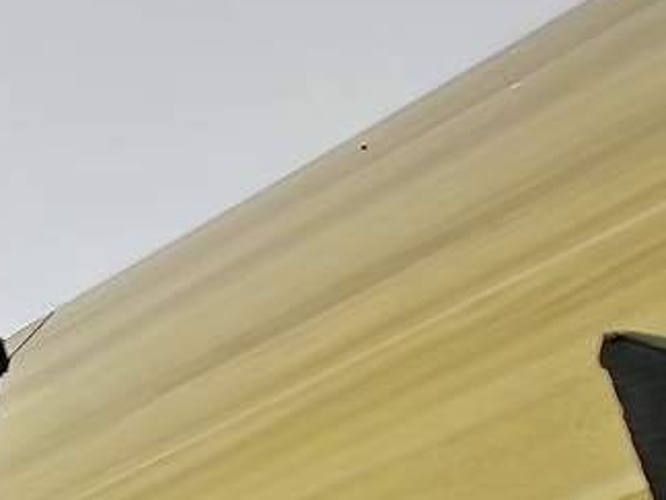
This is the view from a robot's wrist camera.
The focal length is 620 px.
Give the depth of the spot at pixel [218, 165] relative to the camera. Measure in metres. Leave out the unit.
0.601
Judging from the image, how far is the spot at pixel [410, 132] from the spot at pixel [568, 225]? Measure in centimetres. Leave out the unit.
26.9
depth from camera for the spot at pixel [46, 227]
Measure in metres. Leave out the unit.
0.605
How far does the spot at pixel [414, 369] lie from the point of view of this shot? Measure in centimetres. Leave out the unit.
23.5
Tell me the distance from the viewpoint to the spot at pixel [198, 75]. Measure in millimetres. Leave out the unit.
563
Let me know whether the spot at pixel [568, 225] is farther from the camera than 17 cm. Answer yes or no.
yes
